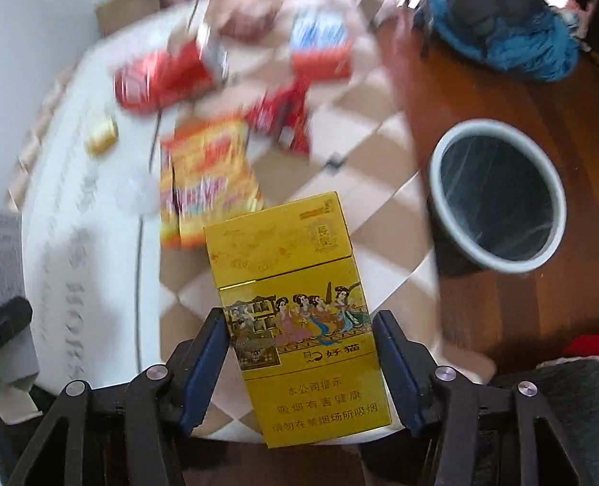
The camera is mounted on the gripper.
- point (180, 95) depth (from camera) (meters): 0.251
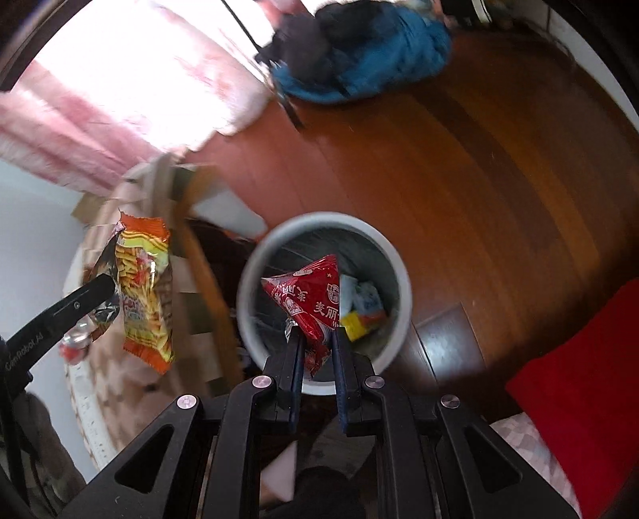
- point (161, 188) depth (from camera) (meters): 0.374
